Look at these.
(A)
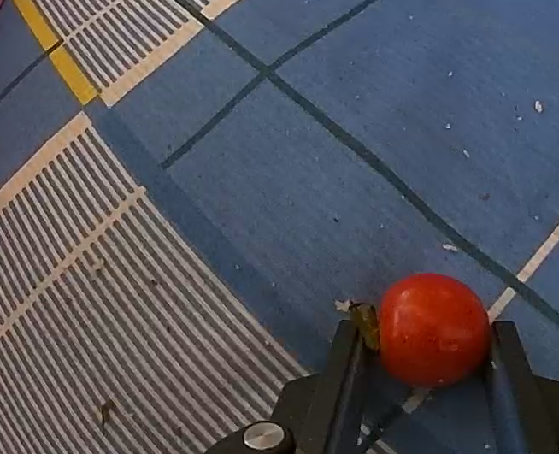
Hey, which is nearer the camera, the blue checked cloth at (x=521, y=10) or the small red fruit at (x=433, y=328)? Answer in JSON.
{"answer": "small red fruit"}
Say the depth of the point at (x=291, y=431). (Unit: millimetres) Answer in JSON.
{"answer_mm": 87}
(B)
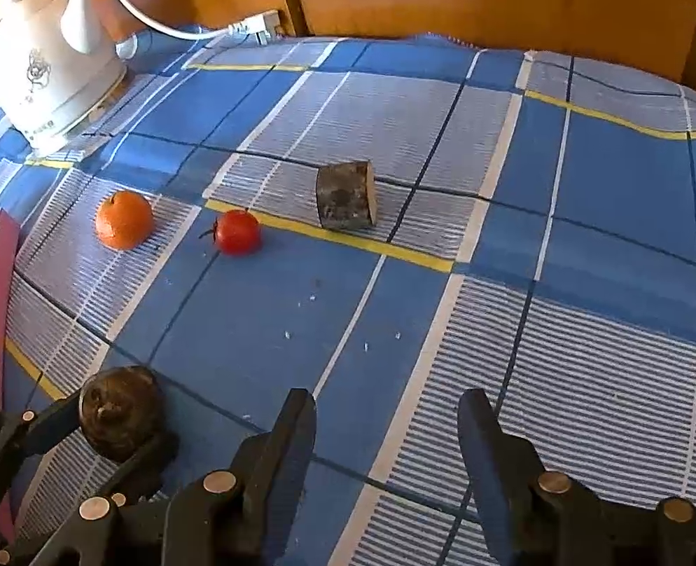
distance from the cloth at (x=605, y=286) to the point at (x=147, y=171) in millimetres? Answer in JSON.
{"answer_mm": 320}
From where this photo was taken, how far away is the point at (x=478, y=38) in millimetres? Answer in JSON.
{"answer_mm": 332}
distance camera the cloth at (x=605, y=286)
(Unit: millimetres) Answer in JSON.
{"answer_mm": 185}
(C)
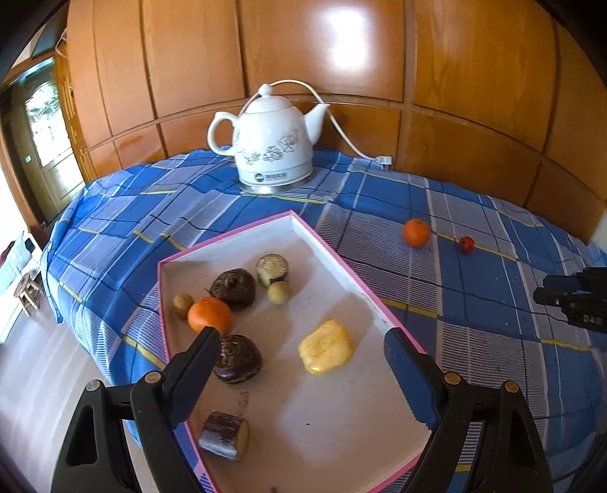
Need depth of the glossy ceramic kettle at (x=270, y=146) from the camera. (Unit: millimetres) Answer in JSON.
{"answer_mm": 350}
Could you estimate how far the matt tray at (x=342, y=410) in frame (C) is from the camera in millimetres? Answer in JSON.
{"answer_mm": 160}
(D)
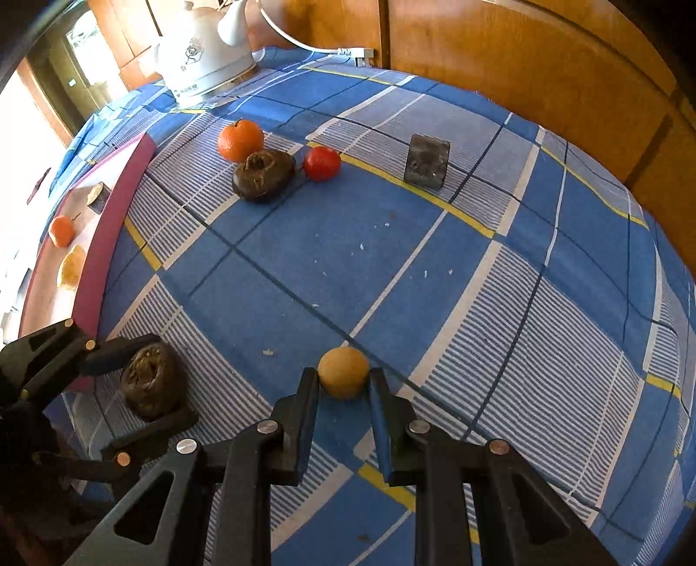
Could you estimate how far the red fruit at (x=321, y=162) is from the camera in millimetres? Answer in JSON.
{"answer_mm": 164}
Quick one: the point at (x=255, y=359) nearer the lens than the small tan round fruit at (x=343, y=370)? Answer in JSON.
{"answer": false}
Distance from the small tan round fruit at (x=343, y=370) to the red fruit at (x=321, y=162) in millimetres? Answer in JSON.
{"answer_mm": 137}
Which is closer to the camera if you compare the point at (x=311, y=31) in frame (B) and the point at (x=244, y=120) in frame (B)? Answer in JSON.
{"answer": "point at (x=244, y=120) in frame (B)"}
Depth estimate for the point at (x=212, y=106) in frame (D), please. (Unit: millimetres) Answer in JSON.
{"answer_mm": 247}
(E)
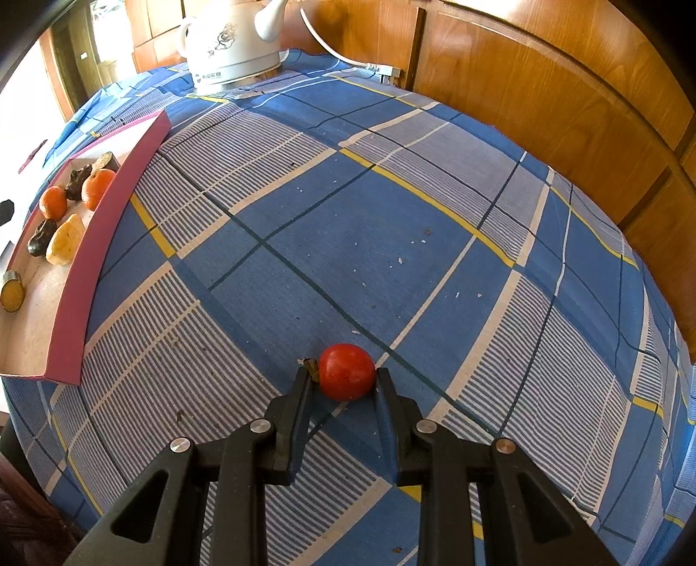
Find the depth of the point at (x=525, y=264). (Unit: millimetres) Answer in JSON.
{"answer_mm": 163}
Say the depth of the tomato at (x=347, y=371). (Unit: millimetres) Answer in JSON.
{"answer_mm": 109}
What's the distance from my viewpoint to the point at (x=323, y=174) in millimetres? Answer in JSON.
{"answer_mm": 186}
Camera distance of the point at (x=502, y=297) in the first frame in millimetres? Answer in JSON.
{"answer_mm": 122}
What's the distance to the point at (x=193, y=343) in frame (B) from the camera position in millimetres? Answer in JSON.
{"answer_mm": 217}
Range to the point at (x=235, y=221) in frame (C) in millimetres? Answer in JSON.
{"answer_mm": 352}
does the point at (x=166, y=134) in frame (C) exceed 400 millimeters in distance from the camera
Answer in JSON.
{"answer": true}
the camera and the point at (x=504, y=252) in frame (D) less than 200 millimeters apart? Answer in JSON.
{"answer": true}
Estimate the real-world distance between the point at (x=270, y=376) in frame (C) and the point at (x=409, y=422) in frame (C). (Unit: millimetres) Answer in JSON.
{"answer_mm": 126}
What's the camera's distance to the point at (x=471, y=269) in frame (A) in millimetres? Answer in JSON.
{"answer_mm": 126}
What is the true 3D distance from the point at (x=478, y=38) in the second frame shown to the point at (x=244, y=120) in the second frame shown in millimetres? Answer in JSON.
{"answer_mm": 219}
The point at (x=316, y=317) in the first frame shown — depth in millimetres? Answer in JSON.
{"answer_mm": 130}
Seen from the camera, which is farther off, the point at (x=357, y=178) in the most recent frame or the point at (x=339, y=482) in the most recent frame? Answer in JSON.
{"answer": "point at (x=357, y=178) in the most recent frame"}
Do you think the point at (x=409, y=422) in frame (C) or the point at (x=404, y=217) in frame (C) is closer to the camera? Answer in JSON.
{"answer": "point at (x=409, y=422) in frame (C)"}
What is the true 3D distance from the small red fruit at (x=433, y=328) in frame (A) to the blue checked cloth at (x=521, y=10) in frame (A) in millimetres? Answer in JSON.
{"answer_mm": 116}
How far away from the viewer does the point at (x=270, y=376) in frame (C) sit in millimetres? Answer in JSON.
{"answer_mm": 184}
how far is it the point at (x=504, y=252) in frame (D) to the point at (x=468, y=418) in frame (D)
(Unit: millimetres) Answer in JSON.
{"answer_mm": 103}
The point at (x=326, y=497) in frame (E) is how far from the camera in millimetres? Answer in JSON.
{"answer_mm": 98}
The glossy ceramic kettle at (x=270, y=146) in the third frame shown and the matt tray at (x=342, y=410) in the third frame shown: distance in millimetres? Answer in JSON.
{"answer_mm": 376}
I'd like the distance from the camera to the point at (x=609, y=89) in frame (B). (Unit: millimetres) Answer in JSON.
{"answer_mm": 259}
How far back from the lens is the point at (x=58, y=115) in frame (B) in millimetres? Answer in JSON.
{"answer_mm": 361}
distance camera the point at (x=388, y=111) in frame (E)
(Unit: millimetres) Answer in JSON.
{"answer_mm": 244}
